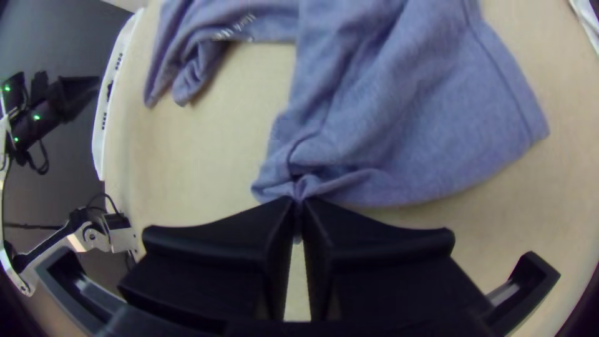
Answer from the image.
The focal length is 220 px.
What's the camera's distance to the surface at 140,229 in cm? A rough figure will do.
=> The camera is 29 cm from the surface at 140,229.
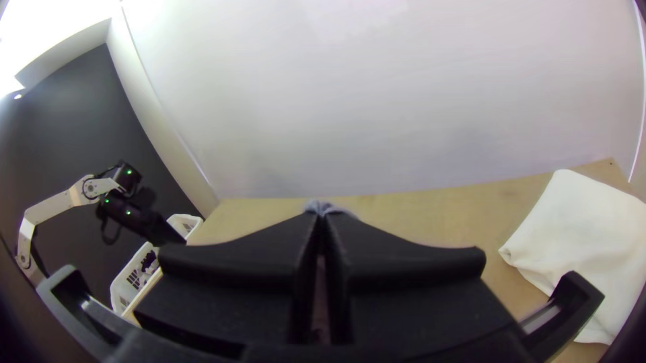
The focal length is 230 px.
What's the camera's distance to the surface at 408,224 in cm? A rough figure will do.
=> The camera is 39 cm from the surface at 408,224.
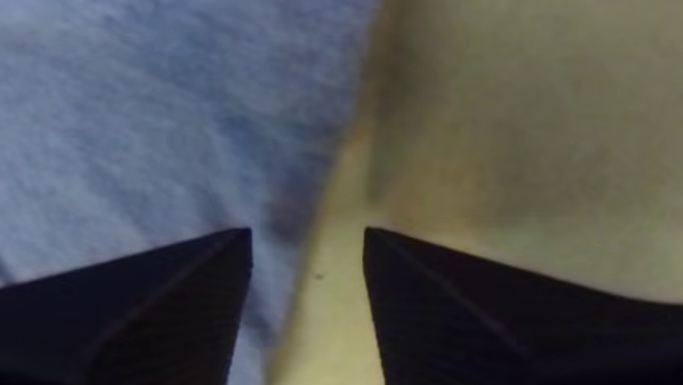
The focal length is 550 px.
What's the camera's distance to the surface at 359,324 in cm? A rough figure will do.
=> The camera is 14 cm from the surface at 359,324.
